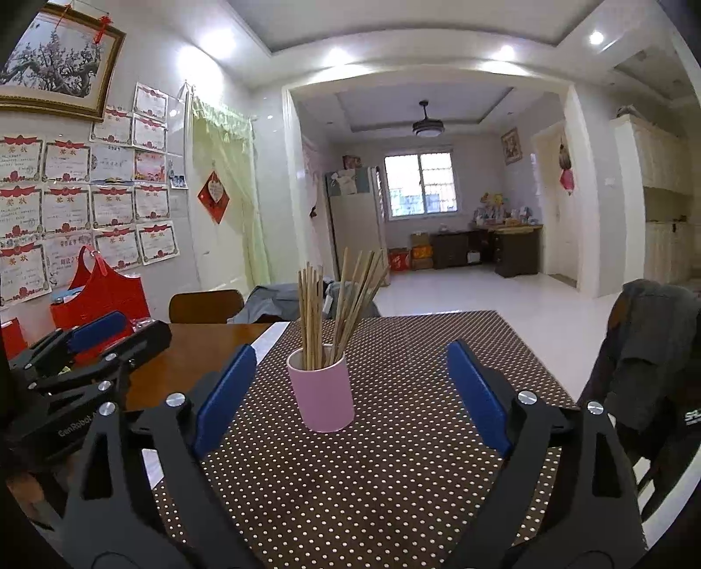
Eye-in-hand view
Is the spot at x=537, y=366 less than 17 centimeters out from the lens? Nope.
Estimate how far from the lens the spot at x=327, y=163 is. [centimetres] 357.1 centimeters.
What's the camera depth reading for the spot at x=208, y=433 (centimetres)? 6.6 centimeters.
Work out how far the spot at x=360, y=165 is from the spot at x=327, y=163. [centimetres] 45.7 centimeters.
is the spot at x=369, y=279 nearer to camera compared to the spot at x=360, y=165 Yep.
